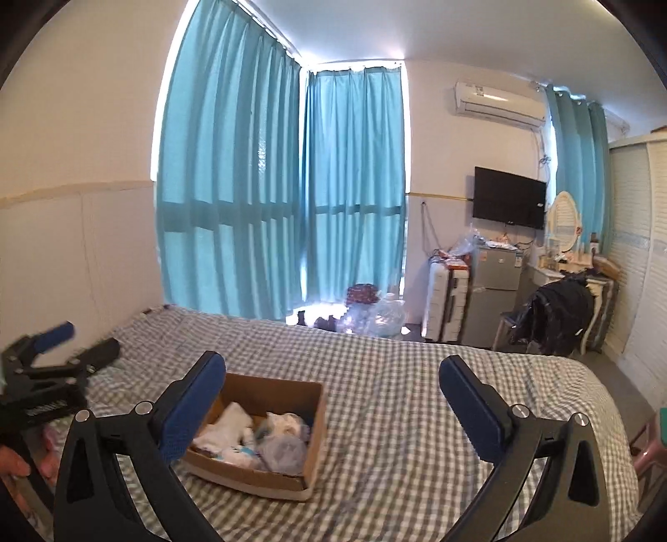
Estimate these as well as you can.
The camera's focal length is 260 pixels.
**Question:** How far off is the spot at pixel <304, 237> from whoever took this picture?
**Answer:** 234.2 cm

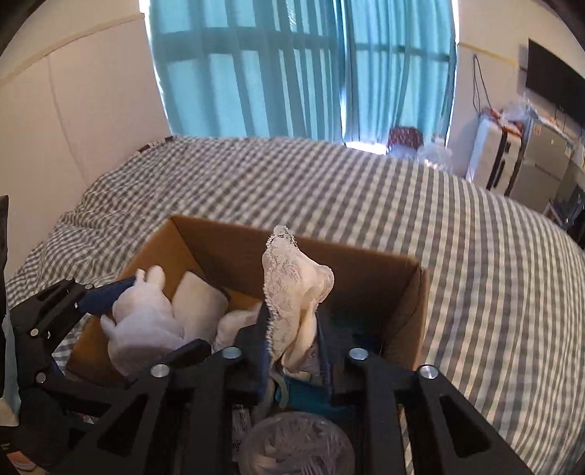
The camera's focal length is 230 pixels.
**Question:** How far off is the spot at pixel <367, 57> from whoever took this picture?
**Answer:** 141.7 cm

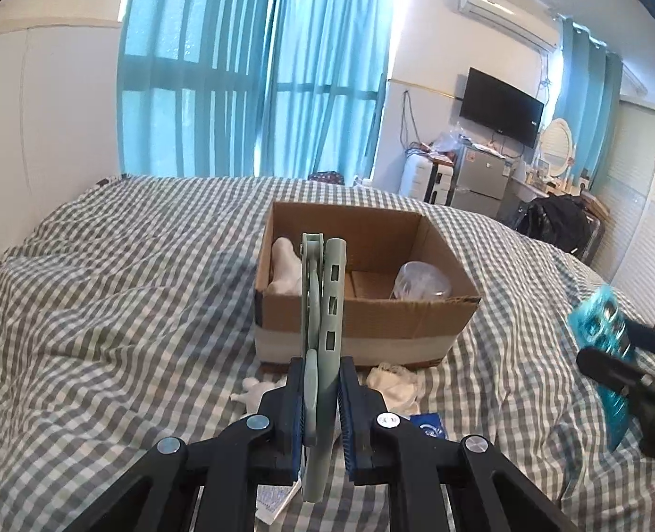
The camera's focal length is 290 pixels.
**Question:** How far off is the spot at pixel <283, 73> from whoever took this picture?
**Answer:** 185.3 cm

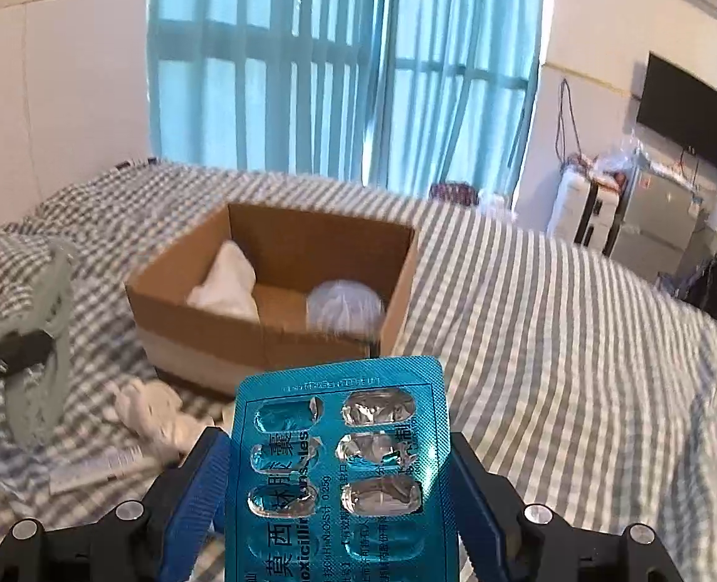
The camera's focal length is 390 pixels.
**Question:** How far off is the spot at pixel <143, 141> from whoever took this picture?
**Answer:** 80.4 cm

